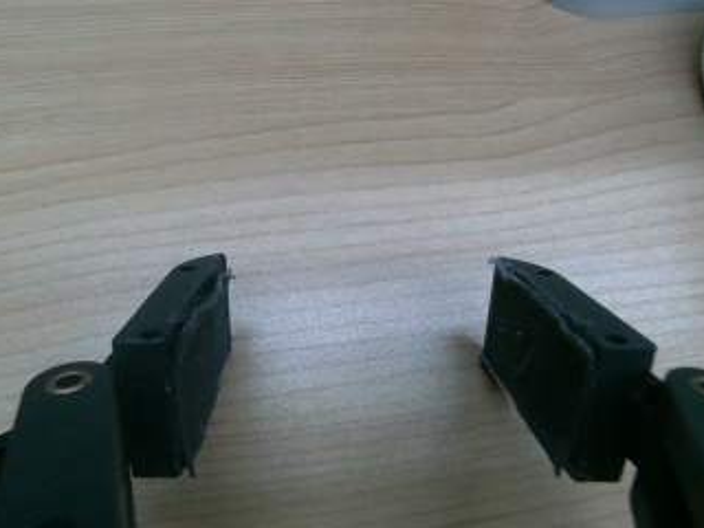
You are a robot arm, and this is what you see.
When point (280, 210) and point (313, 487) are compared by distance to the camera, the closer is point (313, 487).
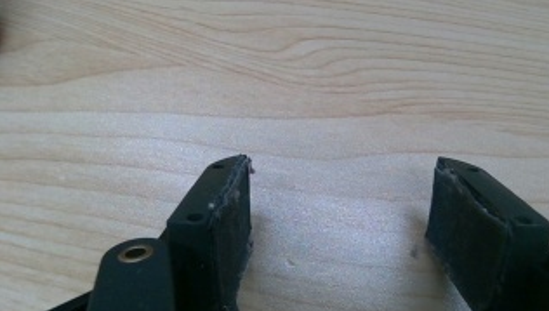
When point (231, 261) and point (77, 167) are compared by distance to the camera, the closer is point (231, 261).
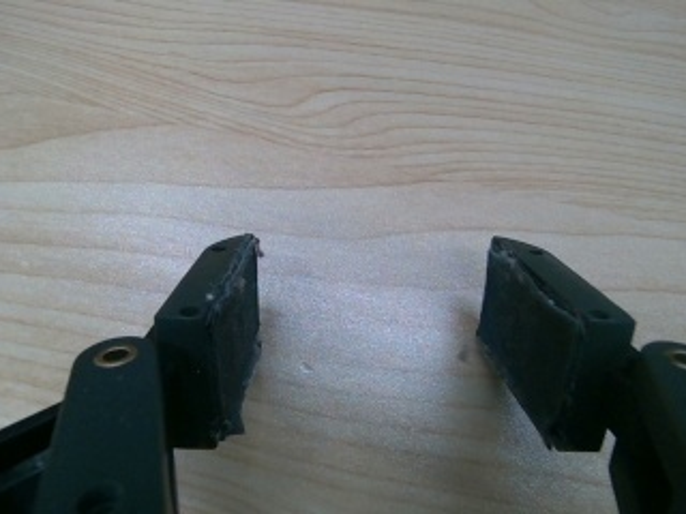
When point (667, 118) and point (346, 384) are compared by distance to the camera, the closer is point (346, 384).
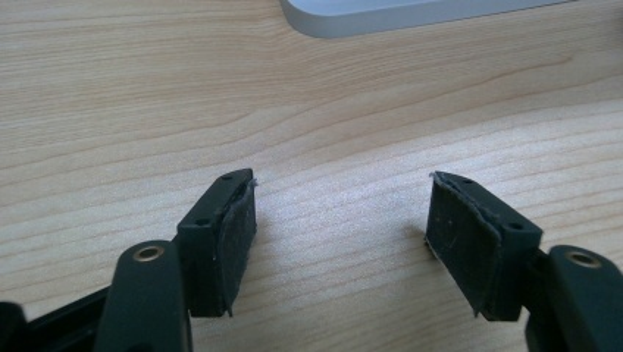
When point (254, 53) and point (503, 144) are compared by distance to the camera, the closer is point (503, 144).
